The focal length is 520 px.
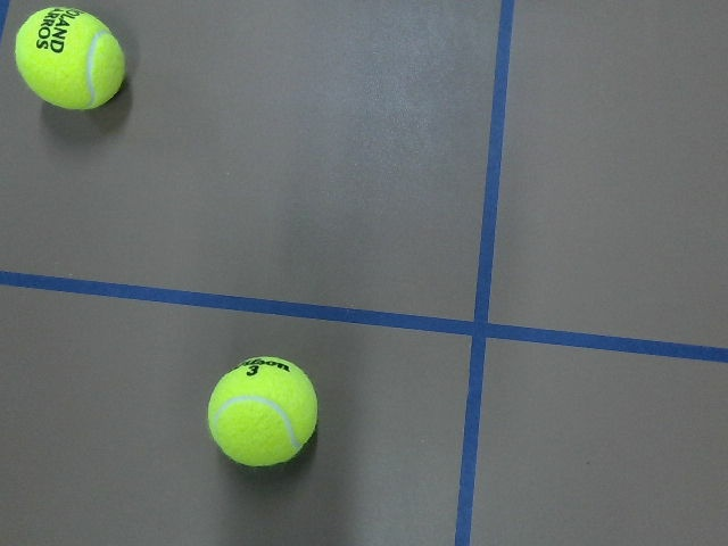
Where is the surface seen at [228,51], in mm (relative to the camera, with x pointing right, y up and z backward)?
(-107, 172, -410)

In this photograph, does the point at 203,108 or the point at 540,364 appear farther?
the point at 203,108

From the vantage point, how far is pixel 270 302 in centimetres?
38.5

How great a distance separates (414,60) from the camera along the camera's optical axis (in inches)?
16.01

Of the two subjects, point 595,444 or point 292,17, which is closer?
point 595,444

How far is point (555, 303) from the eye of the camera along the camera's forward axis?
0.380 metres

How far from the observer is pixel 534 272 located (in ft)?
1.257

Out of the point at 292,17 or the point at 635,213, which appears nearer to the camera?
the point at 635,213

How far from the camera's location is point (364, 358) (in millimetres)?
378

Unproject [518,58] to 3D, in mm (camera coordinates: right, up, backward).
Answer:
(119, 164, -405)

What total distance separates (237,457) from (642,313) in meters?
0.296

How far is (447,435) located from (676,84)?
31.6 centimetres

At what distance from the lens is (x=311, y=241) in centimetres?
39.0

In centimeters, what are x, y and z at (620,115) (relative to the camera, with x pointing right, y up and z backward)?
(19.4, 11.8, -39.7)

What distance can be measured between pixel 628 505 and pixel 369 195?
28.5cm

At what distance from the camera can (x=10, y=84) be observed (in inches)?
16.16

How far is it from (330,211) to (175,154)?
0.416 ft

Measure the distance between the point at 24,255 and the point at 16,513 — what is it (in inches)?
7.30

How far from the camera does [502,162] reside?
1.295ft

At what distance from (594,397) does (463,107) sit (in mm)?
233

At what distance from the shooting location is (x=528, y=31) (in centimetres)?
40.7
